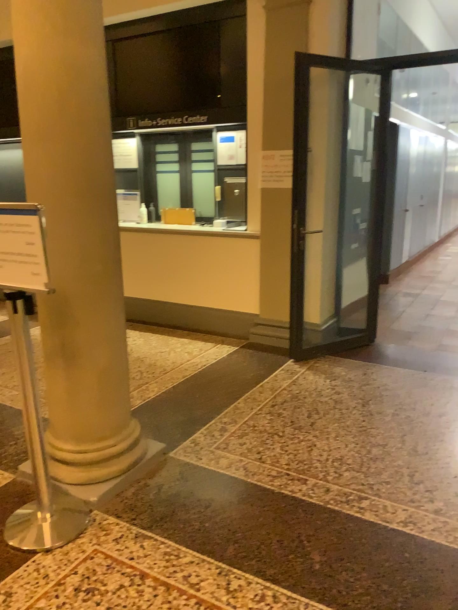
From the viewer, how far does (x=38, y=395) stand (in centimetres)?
204

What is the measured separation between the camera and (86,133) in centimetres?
213

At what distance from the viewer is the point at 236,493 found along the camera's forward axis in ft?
7.80

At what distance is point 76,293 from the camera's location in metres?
2.25

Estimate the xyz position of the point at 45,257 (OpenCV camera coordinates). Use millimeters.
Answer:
(-779, -175, 2158)

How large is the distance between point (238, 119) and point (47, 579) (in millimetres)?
3868

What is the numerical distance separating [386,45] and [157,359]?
3176 mm

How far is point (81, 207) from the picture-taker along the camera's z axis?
2176 mm

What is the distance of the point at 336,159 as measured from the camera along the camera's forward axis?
416 cm

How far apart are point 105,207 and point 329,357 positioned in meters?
2.55

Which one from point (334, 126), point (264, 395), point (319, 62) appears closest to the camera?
point (264, 395)

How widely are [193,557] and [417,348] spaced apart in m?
3.02

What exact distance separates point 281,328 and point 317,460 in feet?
6.24

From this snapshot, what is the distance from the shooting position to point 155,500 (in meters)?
2.32

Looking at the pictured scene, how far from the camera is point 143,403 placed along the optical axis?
132 inches

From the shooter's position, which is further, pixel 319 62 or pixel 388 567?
pixel 319 62

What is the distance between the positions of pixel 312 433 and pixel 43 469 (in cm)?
150

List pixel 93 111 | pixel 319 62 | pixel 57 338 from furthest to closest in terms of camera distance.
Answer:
pixel 319 62 > pixel 57 338 > pixel 93 111

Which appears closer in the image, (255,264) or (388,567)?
(388,567)

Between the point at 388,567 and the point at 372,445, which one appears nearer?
the point at 388,567

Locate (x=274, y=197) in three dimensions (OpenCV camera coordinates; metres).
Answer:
(0.39, -0.85, 4.27)

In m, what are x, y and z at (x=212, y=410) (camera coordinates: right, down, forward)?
(-0.10, 0.72, 3.26)

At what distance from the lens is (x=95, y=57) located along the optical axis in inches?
82.8
